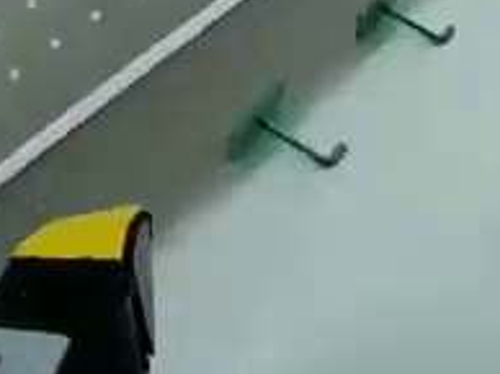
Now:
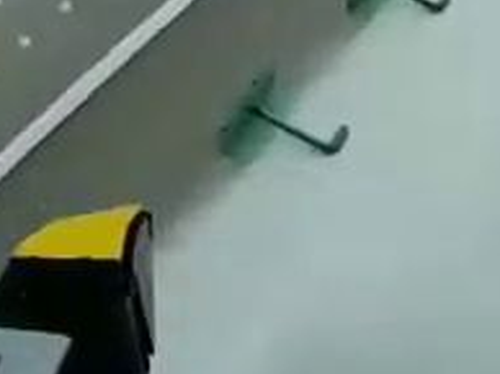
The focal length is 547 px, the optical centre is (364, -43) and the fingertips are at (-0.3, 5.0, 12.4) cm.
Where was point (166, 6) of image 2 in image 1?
[186, 25]
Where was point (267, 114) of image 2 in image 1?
[273, 127]
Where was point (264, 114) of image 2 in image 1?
[270, 127]
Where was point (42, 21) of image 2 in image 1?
[73, 27]
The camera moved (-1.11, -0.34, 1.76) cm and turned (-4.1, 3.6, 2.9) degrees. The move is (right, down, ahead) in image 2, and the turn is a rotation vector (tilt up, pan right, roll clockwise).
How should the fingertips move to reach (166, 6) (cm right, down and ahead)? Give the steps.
In image 1: (186, 25)
Lens distortion: too large to triangulate
Estimated depth ~ 27.7 cm
Right of the camera ~ -10.6 cm
Down from the camera ~ 2.6 cm
From the fingertips = (right, down, depth) - fingertips = (-10.6, 2.6, 27.7) - (-0.3, 5.0, 12.4) = (-10.3, -2.4, 15.3) cm
Would closing now pinch that exact spot? no
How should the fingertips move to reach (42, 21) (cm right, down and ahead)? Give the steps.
In image 1: (73, 27)
Lens distortion: too large to triangulate
Estimated depth ~ 21.2 cm
Right of the camera ~ -14.4 cm
Down from the camera ~ 2.9 cm
From the fingertips = (right, down, depth) - fingertips = (-14.4, 2.9, 21.2) - (-0.3, 5.0, 12.4) = (-14.1, -2.1, 8.8) cm
Would closing now pinch that exact spot? no
